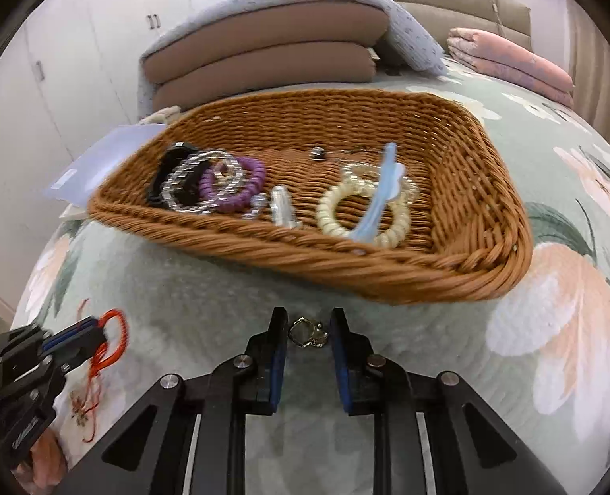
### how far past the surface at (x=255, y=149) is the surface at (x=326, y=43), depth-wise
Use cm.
15.6 cm.

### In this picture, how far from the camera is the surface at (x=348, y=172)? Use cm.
14.2 cm.

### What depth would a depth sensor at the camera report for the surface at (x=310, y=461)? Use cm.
7.8 cm.

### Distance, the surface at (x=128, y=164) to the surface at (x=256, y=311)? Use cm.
18.4 cm.

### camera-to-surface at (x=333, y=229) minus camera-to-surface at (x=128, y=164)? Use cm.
-4.4 cm.

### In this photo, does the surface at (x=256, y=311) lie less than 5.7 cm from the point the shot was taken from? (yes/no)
No.

